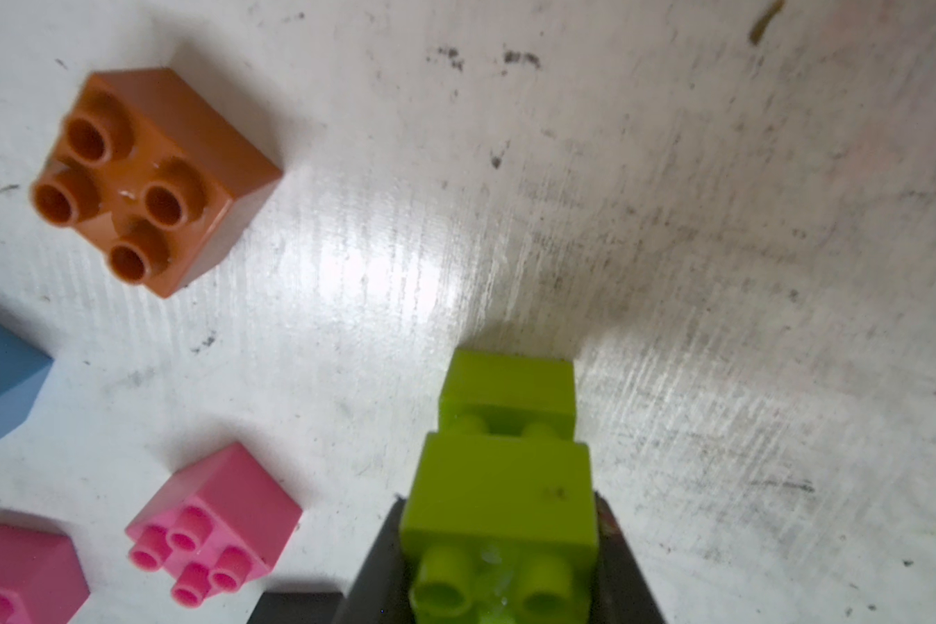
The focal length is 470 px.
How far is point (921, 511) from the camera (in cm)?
13.4
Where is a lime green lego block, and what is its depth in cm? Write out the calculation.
Location: (514, 391)
Edge pixels: (442, 389), (575, 399)
Span in pixels = √((575 - 442)² + (399 - 389)²) = 133 px
Physical span ≈ 3.1 cm
Depth = focal length × physical span / span in pixels = 470 × 3.1 / 133 = 11.0 cm
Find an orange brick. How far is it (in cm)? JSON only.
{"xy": [157, 180], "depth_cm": 8.9}
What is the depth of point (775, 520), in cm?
13.8
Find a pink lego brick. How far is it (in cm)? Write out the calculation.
Location: (218, 522)
Edge pixels: (166, 483), (260, 577)
Span in pixels = √((260 - 166)² + (577 - 483)²) = 133 px
Physical span ≈ 3.8 cm
Depth = focal length × physical span / span in pixels = 470 × 3.8 / 133 = 13.4 cm
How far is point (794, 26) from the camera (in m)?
0.093
